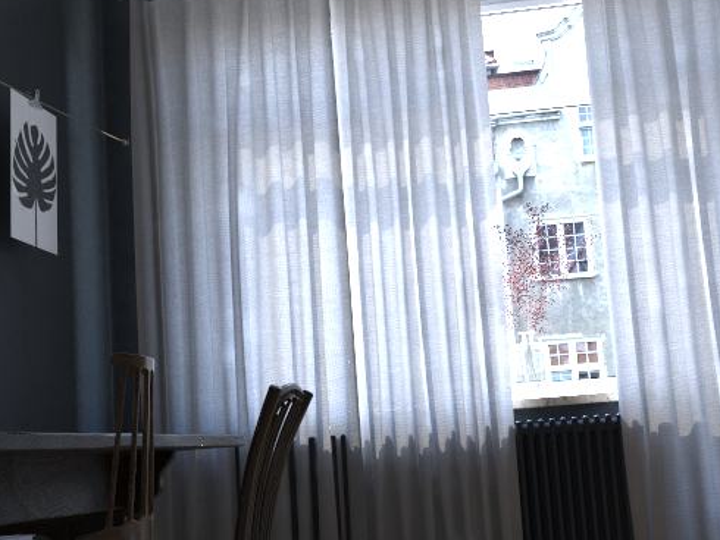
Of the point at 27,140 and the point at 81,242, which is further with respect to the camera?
the point at 81,242

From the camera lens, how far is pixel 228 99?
19.0 feet

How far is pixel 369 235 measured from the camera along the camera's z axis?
5.56 metres

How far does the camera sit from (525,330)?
5.80 m

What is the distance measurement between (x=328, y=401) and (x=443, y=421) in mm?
511

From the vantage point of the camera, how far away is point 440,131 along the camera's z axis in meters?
5.54

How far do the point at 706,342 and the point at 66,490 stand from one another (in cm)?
308

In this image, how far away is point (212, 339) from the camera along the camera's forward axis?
5.66 meters

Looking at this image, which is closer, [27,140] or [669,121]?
[27,140]

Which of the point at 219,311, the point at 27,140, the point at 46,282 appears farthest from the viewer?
the point at 219,311

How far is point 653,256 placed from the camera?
5.35 metres

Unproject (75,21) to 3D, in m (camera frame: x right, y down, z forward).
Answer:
(-1.27, -1.12, 5.86)

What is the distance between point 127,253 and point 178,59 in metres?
0.91

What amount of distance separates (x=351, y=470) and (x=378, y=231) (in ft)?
3.34

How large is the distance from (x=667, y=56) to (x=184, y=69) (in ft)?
7.01

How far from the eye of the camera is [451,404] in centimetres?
544

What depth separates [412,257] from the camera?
5.51 meters

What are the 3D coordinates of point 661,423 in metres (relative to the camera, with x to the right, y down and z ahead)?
(1.23, 0.62, 5.26)

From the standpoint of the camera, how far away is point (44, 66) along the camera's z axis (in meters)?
5.49

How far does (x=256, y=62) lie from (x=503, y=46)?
1147 mm

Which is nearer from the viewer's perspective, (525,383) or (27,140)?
(27,140)

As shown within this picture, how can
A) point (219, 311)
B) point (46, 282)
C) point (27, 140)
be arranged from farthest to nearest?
point (219, 311), point (46, 282), point (27, 140)

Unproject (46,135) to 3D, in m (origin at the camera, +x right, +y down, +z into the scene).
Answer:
(-1.23, -0.53, 5.17)
